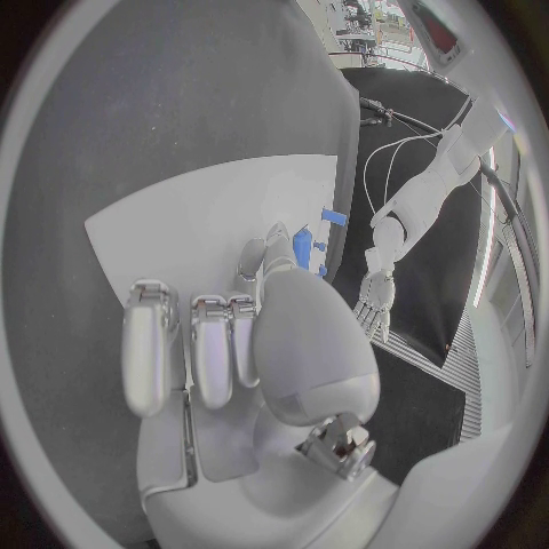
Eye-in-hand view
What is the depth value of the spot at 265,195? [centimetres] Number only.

14.8

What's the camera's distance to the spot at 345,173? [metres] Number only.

0.422

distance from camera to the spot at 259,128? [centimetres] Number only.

11.7

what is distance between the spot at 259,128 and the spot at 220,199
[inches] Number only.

2.7

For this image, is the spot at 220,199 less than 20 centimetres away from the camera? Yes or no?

yes

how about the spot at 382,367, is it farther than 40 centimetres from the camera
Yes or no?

yes

